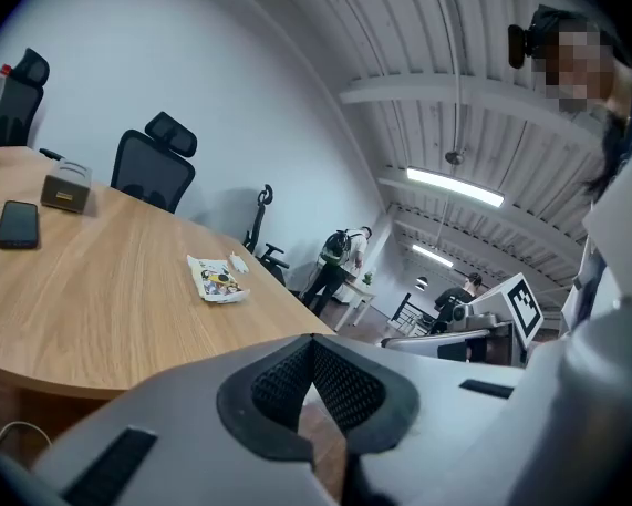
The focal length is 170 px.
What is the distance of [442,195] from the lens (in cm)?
253.4

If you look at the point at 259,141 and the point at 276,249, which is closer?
the point at 259,141

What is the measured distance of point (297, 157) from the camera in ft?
6.110

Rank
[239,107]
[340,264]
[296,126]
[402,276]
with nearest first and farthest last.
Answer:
[239,107], [296,126], [340,264], [402,276]

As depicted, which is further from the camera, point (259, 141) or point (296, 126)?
point (296, 126)

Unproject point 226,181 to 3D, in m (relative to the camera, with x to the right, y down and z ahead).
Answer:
(-0.854, -0.699, 1.410)

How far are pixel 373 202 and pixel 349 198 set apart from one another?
109.7 cm

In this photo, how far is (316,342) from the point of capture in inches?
3.81

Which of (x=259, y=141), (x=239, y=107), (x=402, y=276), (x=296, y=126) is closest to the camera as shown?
(x=239, y=107)

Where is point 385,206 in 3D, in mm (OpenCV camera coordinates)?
(1885, -1255, 4279)

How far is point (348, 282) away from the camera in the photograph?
269.2 cm

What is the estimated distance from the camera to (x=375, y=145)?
2698 millimetres

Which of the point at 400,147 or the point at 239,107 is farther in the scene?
the point at 400,147

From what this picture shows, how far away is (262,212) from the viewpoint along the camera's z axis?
158.2cm

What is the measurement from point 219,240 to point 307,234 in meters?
1.902

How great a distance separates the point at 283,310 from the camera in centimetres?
45.1

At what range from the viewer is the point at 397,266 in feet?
17.291

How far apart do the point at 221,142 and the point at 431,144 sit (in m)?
2.673

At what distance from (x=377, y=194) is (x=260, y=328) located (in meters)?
3.982

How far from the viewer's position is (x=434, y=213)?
3.757 metres

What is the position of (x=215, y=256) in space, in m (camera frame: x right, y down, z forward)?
(-0.347, 0.011, 0.521)

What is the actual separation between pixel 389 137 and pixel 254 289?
120.40 inches

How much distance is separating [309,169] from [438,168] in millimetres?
2164
